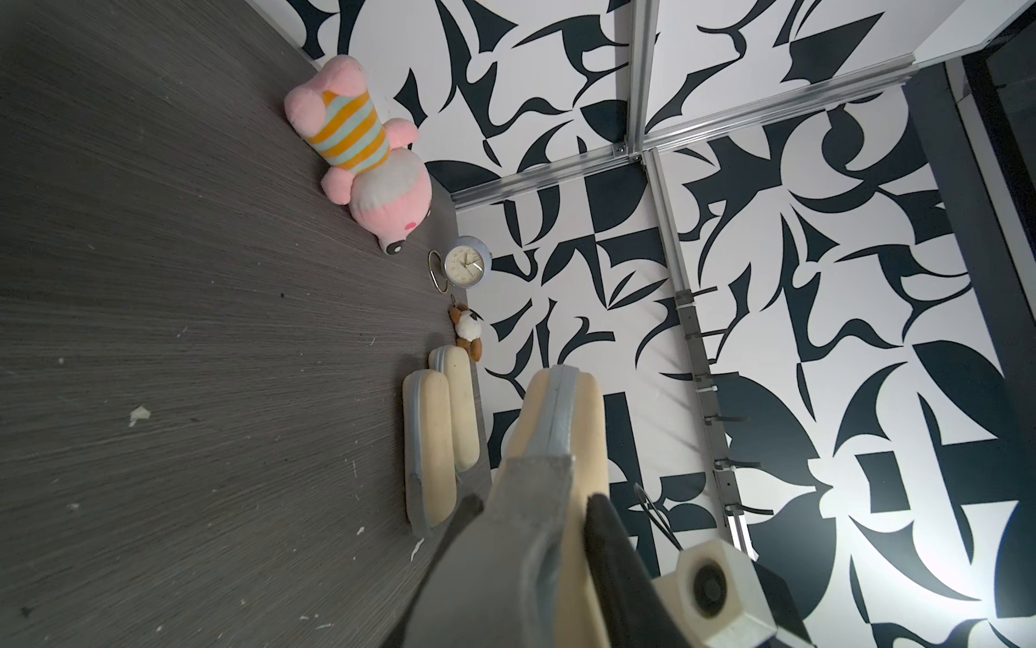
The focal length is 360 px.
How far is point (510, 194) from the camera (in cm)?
85.4
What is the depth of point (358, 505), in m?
0.375
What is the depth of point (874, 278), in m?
0.668
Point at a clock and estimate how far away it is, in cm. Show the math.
Position in the image: (465, 262)
Edges: (451, 246), (471, 286)
Size in pixels = sqrt((471 - 451)**2 + (286 - 246)**2) = 45 px
Actual size ~ 7.6 cm
Distance from the camera = focal length * actual size / size in pixels = 360 * 7.6 / 45 = 60.8 cm
